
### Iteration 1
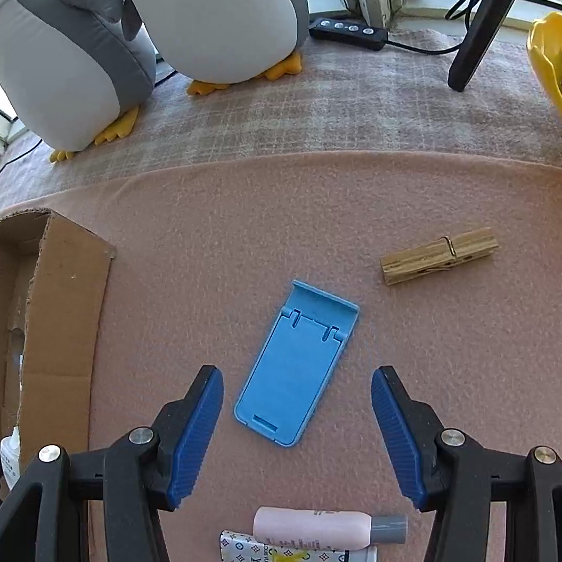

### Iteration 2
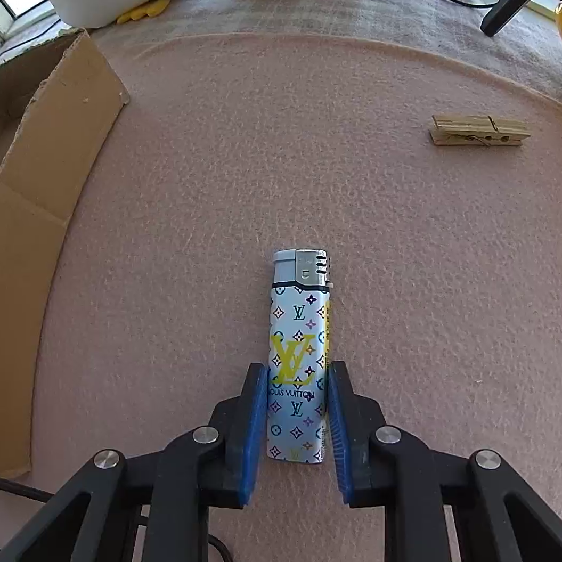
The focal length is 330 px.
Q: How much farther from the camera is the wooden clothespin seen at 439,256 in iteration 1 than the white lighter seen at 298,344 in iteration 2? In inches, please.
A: 1.0
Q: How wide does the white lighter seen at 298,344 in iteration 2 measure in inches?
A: 0.9
